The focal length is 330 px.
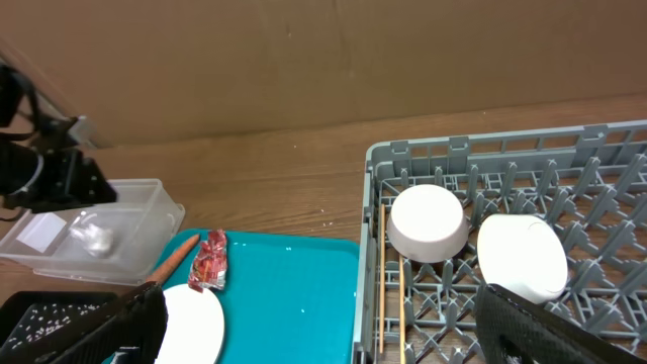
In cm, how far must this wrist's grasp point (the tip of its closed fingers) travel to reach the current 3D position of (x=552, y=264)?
39.8

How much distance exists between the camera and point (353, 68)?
0.675m

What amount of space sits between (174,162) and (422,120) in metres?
0.631

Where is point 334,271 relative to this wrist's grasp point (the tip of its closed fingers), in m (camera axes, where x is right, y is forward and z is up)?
(0.023, 0.445, -0.115)

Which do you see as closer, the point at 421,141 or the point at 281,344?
the point at 281,344

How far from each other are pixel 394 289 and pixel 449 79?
0.433m

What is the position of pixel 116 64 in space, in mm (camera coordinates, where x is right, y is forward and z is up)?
(-476, 759, 272)

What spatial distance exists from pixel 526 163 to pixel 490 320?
0.540 metres

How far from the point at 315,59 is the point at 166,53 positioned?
1.091ft

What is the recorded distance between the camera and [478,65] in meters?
0.630

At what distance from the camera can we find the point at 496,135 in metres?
0.514

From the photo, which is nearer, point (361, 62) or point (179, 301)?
point (179, 301)

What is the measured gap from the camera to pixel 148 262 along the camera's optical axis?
0.624 meters

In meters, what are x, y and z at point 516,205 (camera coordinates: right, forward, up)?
(0.306, 0.511, -0.039)

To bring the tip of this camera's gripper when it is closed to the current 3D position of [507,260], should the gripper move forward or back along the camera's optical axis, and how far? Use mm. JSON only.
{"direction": "forward", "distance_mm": 279}

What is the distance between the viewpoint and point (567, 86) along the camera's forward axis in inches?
24.96

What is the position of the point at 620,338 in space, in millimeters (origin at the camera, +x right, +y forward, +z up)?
(353, 384, -186)

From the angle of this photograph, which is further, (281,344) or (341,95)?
(341,95)

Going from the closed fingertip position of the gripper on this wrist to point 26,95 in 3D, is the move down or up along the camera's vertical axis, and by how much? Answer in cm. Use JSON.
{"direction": "up", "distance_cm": 13.5}

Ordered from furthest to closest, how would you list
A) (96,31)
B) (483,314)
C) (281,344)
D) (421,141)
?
(96,31) → (421,141) → (281,344) → (483,314)

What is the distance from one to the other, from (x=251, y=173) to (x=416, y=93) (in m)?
0.405

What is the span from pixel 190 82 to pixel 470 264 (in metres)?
0.695

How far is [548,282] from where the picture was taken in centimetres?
36.7

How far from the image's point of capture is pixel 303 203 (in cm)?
65.7

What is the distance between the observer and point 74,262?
609 millimetres

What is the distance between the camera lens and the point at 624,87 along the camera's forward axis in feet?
2.033

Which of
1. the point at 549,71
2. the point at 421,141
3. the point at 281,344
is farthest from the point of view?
the point at 549,71
